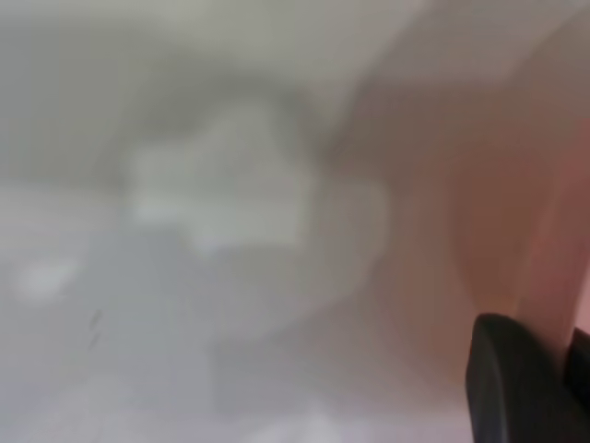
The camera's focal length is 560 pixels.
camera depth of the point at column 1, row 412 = 13.7 cm
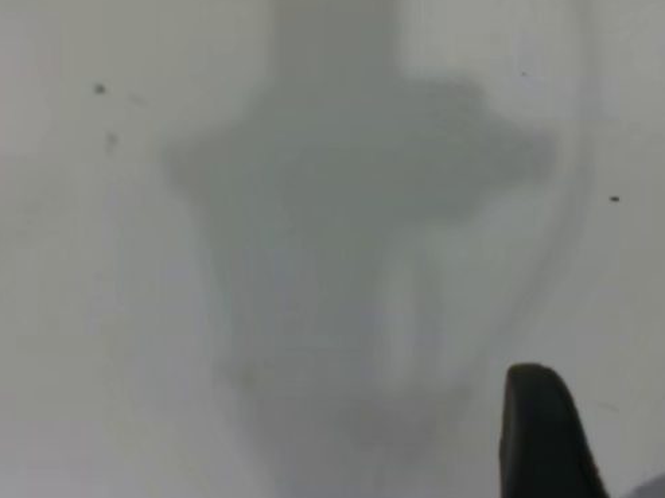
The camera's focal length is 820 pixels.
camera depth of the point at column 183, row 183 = 34.2 cm
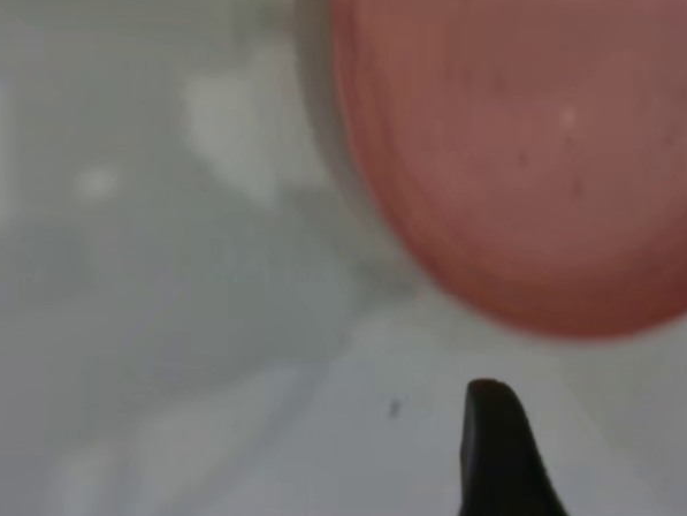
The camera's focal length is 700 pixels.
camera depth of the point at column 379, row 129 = 22.6 cm
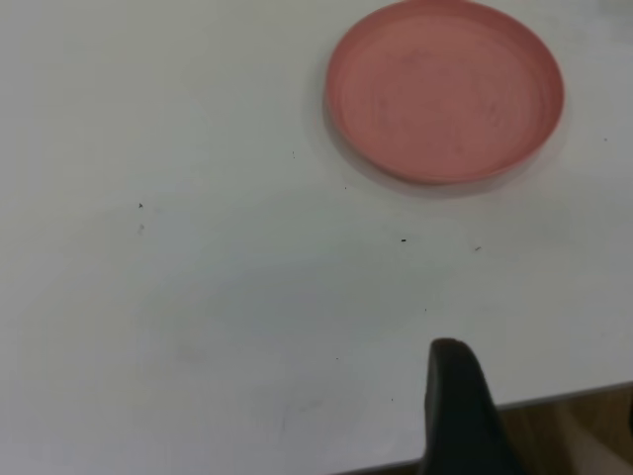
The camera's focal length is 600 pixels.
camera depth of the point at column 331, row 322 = 44.4 cm
